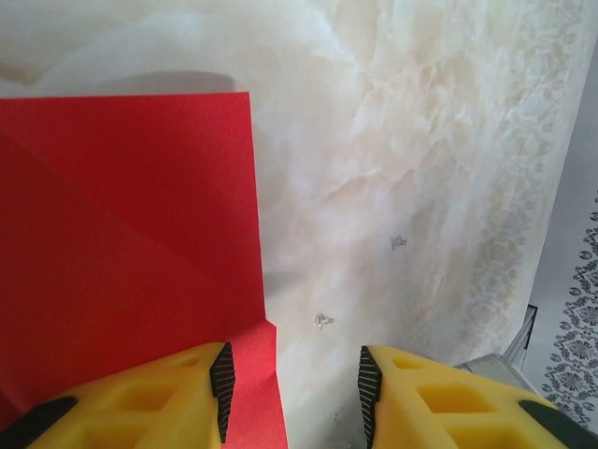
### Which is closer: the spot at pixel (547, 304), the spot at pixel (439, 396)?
spot at pixel (439, 396)

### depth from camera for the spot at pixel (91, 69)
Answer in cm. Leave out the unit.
6.0

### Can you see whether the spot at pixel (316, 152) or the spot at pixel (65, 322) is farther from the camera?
spot at pixel (316, 152)

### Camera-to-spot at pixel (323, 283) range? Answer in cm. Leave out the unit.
12.5

